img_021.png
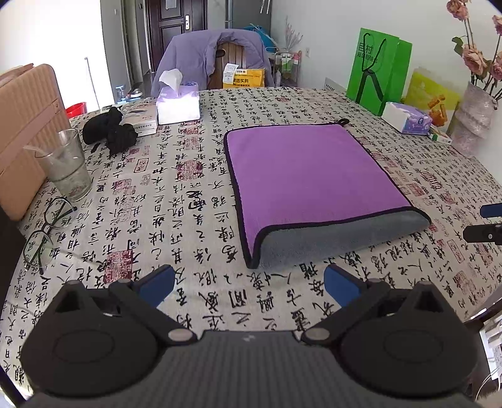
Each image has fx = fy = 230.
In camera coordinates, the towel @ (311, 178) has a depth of 36.8 cm.
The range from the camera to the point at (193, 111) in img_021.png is 50.0 cm.
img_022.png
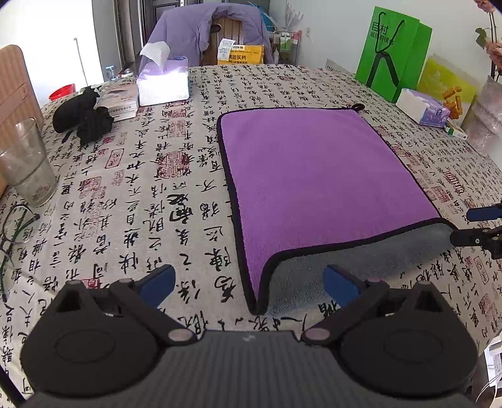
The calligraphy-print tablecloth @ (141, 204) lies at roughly 24.8 cm from the camera.
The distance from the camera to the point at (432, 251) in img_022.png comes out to 21.9 cm.
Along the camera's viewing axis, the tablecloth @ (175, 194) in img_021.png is 34.1 cm out.
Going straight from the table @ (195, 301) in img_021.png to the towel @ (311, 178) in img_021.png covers 25.4 cm.
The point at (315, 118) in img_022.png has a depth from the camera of 38.5 cm.
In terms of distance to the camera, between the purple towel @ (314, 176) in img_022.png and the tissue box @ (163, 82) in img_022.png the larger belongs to the tissue box.
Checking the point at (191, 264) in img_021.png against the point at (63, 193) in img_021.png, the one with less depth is the point at (191, 264) in img_021.png.
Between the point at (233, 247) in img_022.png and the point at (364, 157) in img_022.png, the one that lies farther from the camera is the point at (364, 157) in img_022.png.
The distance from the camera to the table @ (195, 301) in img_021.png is 23.0 cm.
